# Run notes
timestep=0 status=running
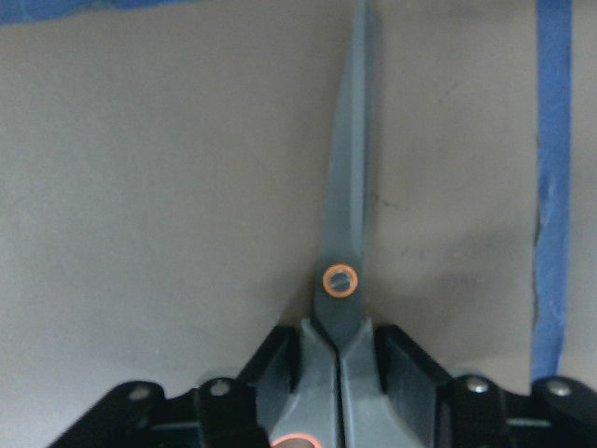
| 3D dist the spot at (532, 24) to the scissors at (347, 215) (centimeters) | 7.8 |
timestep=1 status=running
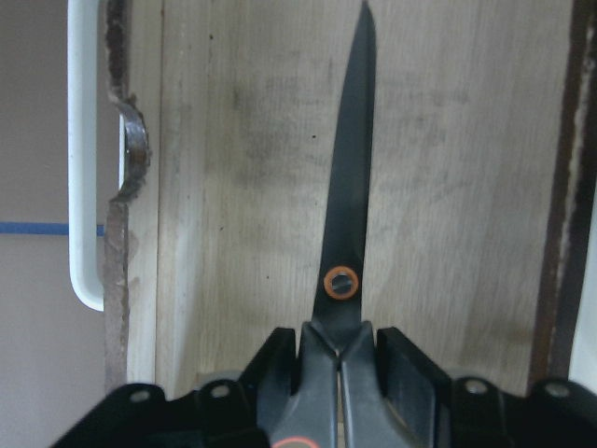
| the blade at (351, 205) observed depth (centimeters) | 13.5 |
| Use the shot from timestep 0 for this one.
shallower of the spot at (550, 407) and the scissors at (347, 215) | spot at (550, 407) |
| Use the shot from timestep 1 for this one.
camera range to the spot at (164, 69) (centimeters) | 19.4 |
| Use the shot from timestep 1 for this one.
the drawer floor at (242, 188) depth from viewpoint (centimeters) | 23.8 |
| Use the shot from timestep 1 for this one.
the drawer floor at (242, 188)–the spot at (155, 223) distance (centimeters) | 5.4 |
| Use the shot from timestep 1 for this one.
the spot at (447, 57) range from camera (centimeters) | 21.8 |
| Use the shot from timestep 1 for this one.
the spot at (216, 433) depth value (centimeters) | 8.6 |
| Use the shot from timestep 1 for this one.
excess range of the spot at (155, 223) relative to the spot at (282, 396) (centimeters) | 7.6 |
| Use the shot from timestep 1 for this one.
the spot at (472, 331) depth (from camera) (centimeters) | 23.9 |
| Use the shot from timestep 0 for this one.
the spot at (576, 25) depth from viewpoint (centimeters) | 12.6 |
